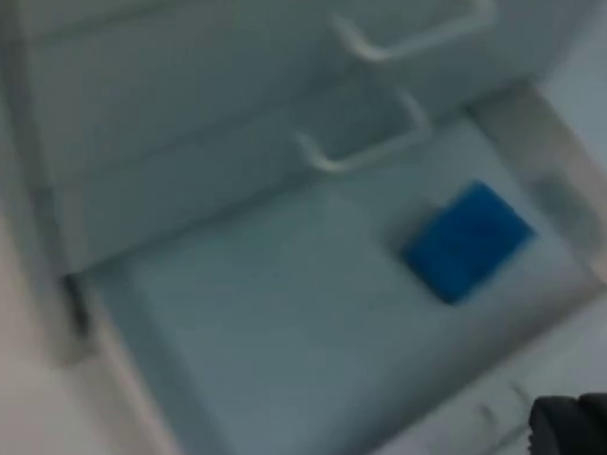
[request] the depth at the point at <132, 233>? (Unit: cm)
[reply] Around 33.7 centimeters.
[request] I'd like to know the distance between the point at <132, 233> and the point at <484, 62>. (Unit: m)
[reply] approx 0.226 meters
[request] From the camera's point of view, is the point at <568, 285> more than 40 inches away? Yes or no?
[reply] no
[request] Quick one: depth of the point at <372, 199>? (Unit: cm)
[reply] 50.4 centimeters from the camera.
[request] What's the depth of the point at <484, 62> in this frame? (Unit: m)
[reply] The camera is 0.423 meters from the point at <484, 62>.
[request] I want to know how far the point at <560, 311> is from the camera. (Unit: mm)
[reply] About 479 millimeters from the camera.
